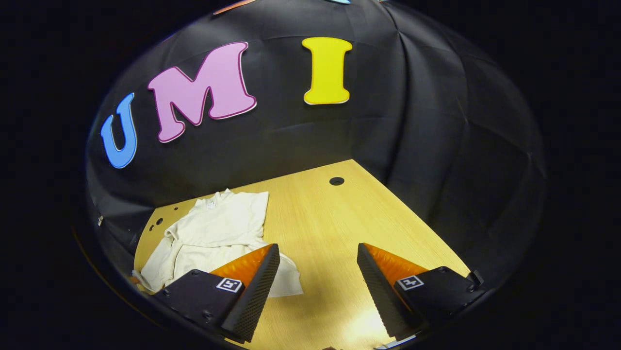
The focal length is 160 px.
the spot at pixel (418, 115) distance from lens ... 516 mm
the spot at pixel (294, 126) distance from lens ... 543 mm
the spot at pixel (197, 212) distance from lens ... 494 mm
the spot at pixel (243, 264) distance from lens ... 99 mm
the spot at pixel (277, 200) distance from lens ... 538 mm
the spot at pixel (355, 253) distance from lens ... 311 mm
